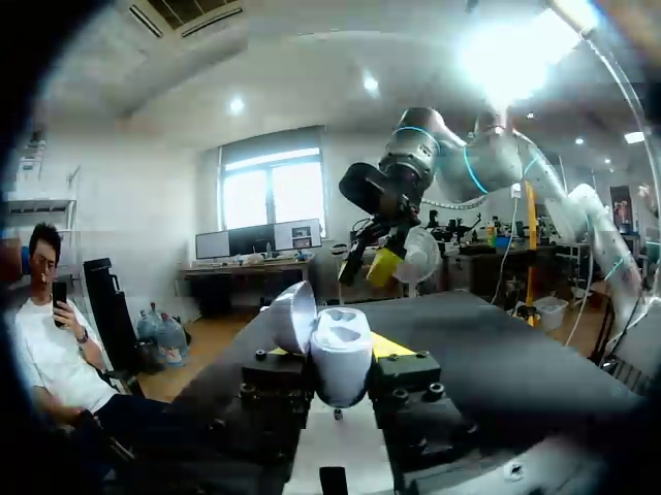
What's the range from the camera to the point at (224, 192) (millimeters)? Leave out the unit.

2913

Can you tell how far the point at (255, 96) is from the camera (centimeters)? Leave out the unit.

175.1

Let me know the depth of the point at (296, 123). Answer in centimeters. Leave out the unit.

250.7

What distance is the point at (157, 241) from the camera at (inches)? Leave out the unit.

73.7

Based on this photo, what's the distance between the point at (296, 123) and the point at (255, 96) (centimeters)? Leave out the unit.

82.5

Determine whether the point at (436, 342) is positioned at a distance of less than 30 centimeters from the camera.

nope

